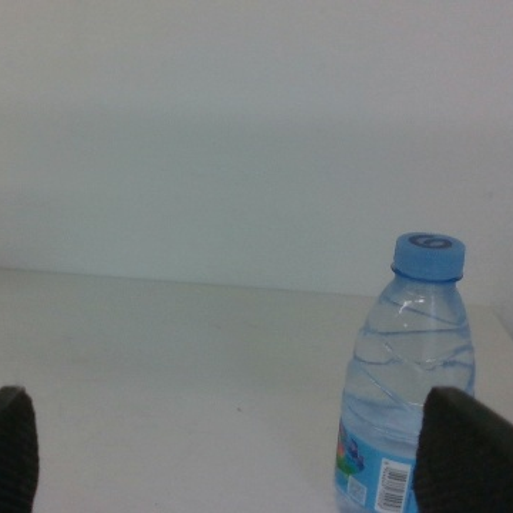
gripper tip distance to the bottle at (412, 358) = 22 centimetres.
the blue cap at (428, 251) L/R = Right.
